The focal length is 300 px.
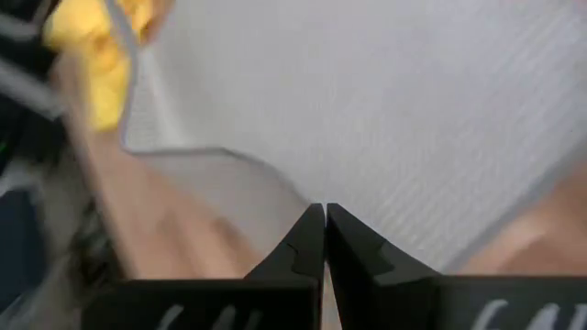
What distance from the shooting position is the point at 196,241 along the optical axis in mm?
285

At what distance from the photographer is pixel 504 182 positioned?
16.4 centimetres

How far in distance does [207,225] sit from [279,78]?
0.150 metres

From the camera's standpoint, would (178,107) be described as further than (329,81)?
Yes

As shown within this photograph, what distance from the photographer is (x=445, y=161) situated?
181 millimetres

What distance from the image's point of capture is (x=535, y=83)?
0.162m

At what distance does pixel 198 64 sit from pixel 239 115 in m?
0.089

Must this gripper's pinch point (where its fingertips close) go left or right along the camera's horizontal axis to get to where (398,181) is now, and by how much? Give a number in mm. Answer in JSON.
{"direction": "right", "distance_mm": 56}

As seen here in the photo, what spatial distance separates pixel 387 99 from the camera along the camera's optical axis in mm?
205

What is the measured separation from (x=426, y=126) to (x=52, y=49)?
64.1 centimetres

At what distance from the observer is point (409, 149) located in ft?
0.633

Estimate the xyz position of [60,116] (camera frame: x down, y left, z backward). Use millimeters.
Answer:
(-81, 390, -483)

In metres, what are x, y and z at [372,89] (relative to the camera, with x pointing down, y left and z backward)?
(-0.055, -0.054, -0.211)

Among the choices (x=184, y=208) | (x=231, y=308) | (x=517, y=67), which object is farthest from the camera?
(x=184, y=208)

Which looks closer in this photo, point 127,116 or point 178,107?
point 178,107

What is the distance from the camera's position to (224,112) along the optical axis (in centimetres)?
28.6

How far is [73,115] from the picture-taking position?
45.7cm

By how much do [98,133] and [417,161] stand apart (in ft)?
1.375

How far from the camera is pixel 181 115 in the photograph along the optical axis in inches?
12.61

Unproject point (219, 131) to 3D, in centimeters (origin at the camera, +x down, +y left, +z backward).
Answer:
(-3.3, 7.5, -28.6)

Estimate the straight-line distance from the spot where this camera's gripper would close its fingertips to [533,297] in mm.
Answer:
77

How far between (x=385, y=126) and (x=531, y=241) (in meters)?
0.104

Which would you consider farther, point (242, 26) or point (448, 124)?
point (242, 26)

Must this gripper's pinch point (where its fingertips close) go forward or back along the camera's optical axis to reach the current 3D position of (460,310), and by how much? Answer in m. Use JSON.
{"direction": "back", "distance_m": 0.074}

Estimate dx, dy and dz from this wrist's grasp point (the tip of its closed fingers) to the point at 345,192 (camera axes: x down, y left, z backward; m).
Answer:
(0.001, -0.024, -0.103)

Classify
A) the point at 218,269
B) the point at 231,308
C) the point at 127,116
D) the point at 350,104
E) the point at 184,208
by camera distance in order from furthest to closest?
the point at 127,116 → the point at 184,208 → the point at 218,269 → the point at 350,104 → the point at 231,308

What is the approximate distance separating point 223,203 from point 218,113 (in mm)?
88
